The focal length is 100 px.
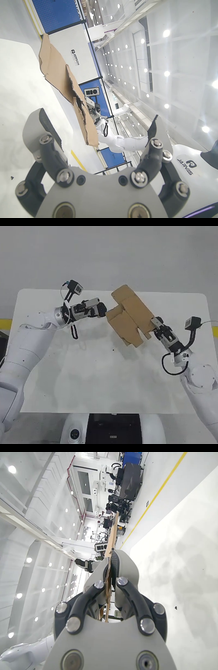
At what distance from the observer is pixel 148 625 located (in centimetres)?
5.4

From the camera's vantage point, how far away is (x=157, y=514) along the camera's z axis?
4.722 ft

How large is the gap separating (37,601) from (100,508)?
583.2 centimetres

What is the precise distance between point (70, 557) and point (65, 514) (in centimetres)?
253.2

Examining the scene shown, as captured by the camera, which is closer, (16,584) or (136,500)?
(136,500)

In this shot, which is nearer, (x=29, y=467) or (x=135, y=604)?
(x=135, y=604)

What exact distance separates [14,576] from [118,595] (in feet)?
15.697

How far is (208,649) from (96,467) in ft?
20.647

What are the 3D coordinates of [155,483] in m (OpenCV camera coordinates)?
(0.855, -1.446, 1.632)

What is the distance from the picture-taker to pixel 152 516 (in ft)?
5.197

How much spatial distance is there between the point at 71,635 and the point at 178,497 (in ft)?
4.990

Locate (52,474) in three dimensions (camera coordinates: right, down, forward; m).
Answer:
(-2.331, -3.522, 3.689)

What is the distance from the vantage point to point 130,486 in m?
2.211

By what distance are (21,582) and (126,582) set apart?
5.152 metres

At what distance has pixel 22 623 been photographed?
3.686 m

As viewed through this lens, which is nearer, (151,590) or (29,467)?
(151,590)

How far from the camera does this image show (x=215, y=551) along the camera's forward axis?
0.533 feet

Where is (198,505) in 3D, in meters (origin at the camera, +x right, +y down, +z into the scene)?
(0.222, -0.138, 0.208)

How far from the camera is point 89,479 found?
16.159 feet

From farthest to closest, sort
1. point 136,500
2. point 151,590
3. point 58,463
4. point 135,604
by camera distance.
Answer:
point 58,463 > point 136,500 > point 151,590 > point 135,604

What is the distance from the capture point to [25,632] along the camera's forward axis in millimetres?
3812

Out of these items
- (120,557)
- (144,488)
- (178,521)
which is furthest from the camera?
(144,488)

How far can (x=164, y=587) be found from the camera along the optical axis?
1.017 feet
